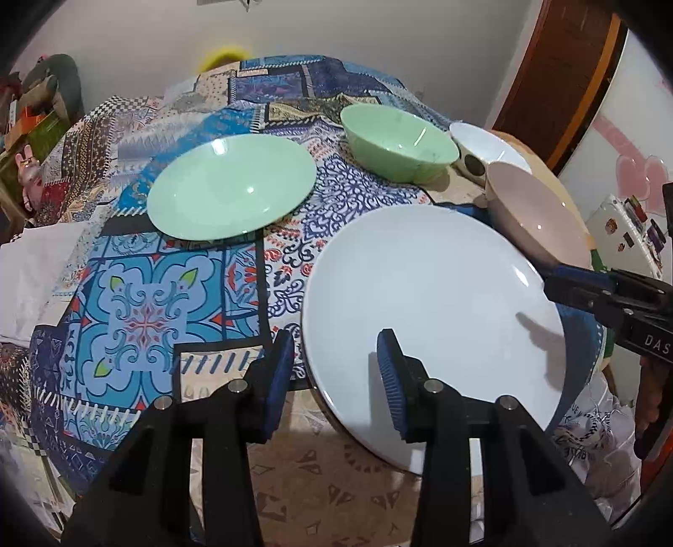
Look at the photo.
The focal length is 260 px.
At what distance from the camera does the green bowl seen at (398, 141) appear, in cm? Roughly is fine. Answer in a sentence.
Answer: The green bowl seen at (398, 141) appears at a camera distance of 31 centimeters.
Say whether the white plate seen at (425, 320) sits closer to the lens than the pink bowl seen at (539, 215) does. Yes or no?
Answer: Yes
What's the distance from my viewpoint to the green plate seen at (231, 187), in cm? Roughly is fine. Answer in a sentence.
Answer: The distance from the camera to the green plate seen at (231, 187) is 24 centimeters.
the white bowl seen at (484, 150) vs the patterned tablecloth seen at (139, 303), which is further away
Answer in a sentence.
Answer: Of the white bowl seen at (484, 150) and the patterned tablecloth seen at (139, 303), the one with the larger depth is the white bowl.
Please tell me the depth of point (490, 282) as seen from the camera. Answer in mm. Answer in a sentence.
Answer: The depth of point (490, 282) is 178 millimeters.
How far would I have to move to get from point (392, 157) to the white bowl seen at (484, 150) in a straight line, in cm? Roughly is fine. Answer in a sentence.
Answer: distance from point (392, 157) to the white bowl seen at (484, 150) is roughly 24 centimeters
